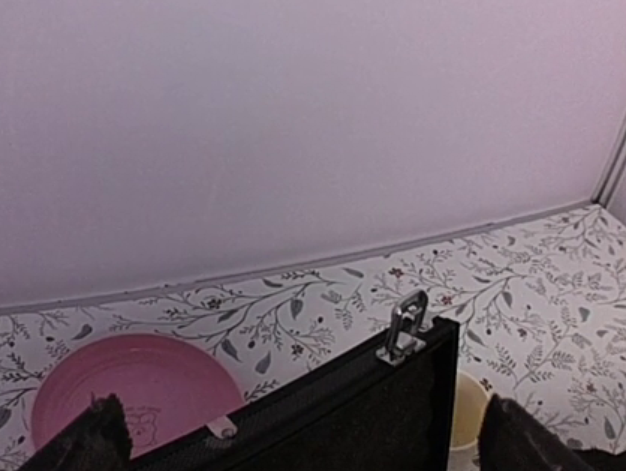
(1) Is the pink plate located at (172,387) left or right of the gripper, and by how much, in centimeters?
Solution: left by 12.7 cm
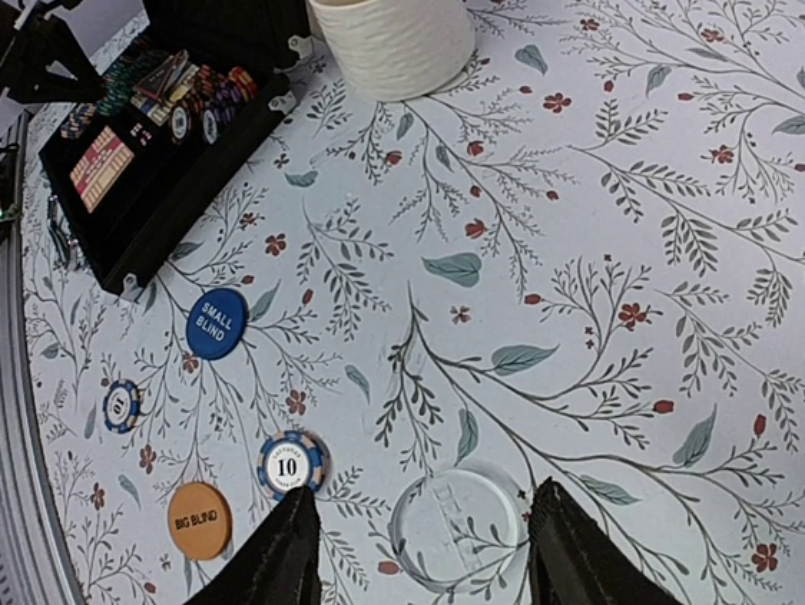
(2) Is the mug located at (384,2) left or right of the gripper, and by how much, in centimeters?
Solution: left by 1.9 cm
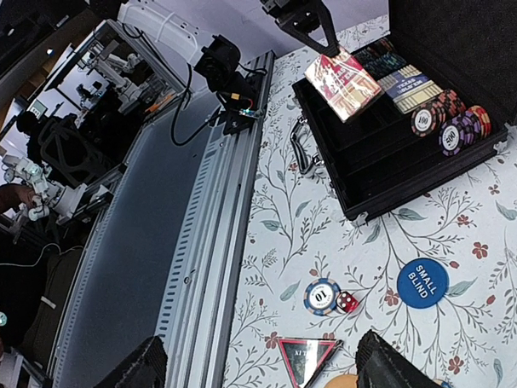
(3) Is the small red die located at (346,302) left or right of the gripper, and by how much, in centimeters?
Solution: right by 8.2 cm
